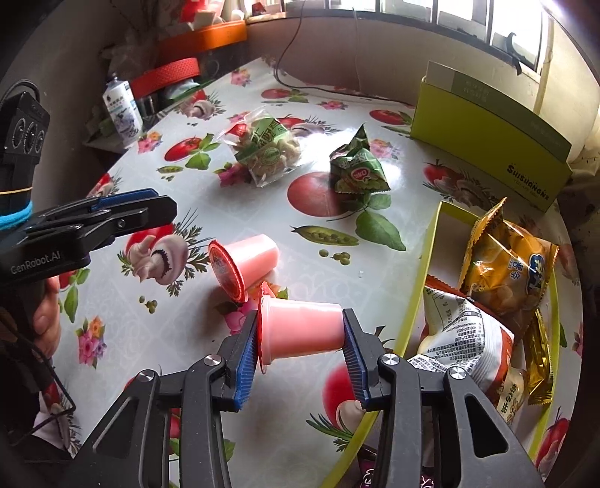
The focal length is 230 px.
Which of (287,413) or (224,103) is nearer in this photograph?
(287,413)

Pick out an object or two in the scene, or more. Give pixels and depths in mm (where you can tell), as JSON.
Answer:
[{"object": "yellow bag", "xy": [510, 263]}, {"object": "white bag", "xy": [461, 338], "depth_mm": 88}, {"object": "pink jelly cup", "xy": [300, 329], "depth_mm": 102}]

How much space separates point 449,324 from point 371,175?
0.137 m

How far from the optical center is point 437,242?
179 mm

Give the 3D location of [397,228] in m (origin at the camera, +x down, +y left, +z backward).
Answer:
(-0.025, -0.090, -0.197)

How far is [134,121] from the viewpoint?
35.6 centimetres

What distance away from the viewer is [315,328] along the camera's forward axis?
0.104 metres

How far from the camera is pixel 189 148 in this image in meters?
0.303

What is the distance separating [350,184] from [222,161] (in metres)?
0.169

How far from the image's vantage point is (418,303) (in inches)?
4.76

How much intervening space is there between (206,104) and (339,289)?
1.490 feet

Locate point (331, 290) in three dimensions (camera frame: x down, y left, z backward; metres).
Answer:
(0.026, -0.024, -0.168)

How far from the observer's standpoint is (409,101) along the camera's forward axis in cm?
45.2

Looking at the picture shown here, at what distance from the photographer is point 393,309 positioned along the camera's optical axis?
156 mm

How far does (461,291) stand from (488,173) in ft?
0.845

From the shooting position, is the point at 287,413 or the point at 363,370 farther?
the point at 287,413

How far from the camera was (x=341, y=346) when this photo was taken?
0.108 m

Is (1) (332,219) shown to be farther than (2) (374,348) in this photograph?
Yes
